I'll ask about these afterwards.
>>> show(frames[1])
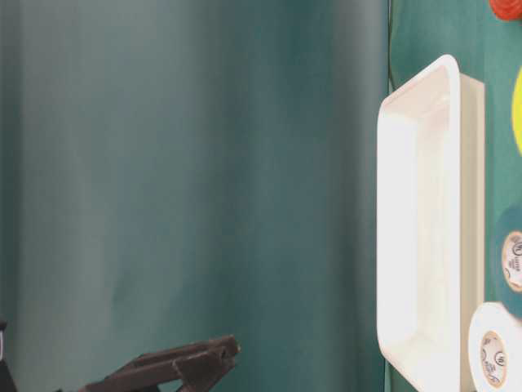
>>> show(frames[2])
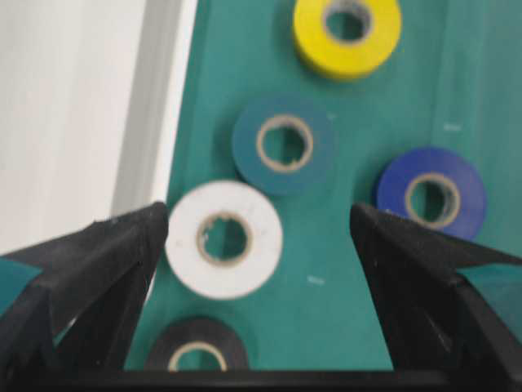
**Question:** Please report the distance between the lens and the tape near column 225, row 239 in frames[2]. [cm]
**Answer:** 36.2 cm.

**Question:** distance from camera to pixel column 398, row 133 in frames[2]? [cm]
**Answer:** 37.8 cm.

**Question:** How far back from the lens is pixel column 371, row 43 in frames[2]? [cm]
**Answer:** 36.4 cm.

